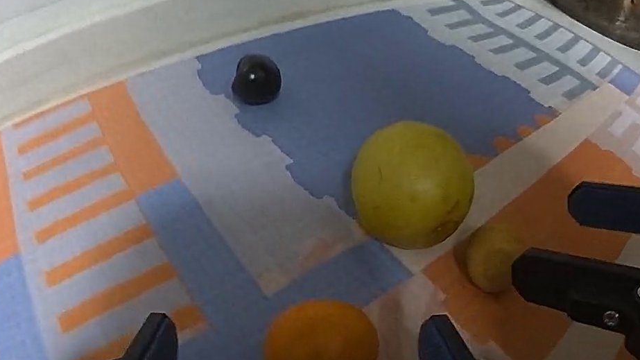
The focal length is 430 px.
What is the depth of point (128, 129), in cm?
22.4
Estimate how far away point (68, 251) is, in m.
0.168
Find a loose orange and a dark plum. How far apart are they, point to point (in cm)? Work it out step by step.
Loose orange: pixel (320, 348), depth ≈ 11.8 cm
Dark plum: pixel (256, 78), depth ≈ 22.8 cm
Offset across the image ≈ 11.7 cm
Depth offset = 22.8 - 11.8 = 11.0 cm
Distance = √(offset across the image² + depth offset²) = √(11.7² + 11.0²) = 16.1 cm
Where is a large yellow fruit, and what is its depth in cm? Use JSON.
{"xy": [412, 184], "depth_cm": 14.7}
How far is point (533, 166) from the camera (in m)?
0.214
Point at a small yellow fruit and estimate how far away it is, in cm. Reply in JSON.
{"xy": [491, 256], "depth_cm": 14.8}
